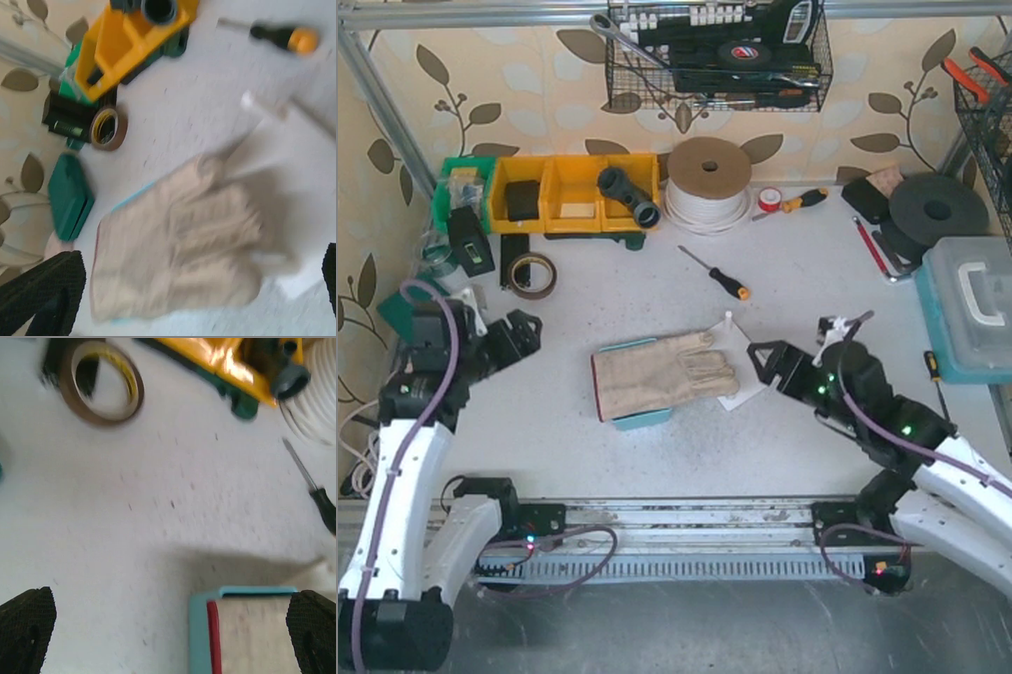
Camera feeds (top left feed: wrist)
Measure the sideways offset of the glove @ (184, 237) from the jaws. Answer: left 1.4 cm
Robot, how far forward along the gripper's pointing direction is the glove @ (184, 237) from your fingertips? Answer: approximately 12.5 cm
